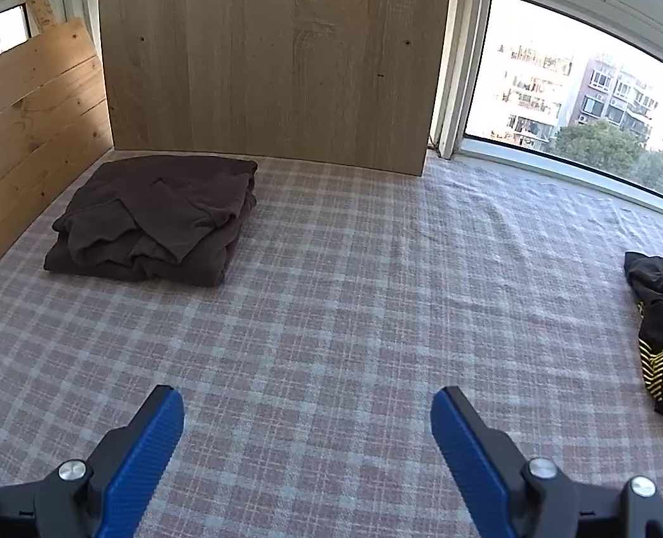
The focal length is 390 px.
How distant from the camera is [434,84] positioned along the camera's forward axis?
527mm

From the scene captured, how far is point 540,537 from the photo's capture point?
5.5 cm

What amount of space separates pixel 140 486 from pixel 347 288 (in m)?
0.366

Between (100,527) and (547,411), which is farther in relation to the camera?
(547,411)

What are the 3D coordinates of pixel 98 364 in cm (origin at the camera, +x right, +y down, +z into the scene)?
(-23.8, 9.7, 34.4)

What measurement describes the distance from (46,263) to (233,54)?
1.364ft

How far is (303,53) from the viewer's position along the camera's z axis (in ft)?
1.731

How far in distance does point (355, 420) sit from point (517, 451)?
260 mm

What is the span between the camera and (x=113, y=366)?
344mm

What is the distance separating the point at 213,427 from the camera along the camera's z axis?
0.312 metres

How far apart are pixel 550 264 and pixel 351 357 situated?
0.326 m

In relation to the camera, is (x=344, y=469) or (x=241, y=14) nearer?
(x=344, y=469)

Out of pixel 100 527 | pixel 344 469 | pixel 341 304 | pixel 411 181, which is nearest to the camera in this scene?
pixel 100 527

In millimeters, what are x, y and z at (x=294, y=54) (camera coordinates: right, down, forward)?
(-51, -326, 529)

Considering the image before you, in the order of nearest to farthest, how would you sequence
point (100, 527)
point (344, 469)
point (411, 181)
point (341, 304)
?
point (100, 527)
point (344, 469)
point (341, 304)
point (411, 181)

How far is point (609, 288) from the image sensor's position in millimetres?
468

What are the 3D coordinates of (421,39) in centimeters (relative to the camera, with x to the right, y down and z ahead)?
(13.4, -33.2, 48.9)

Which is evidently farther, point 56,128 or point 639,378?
point 56,128

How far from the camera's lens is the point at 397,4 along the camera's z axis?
46.1 cm

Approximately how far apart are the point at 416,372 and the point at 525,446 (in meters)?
0.133

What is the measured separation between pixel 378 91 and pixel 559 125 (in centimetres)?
38.4

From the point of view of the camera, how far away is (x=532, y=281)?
465 mm

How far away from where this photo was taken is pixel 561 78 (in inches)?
22.48
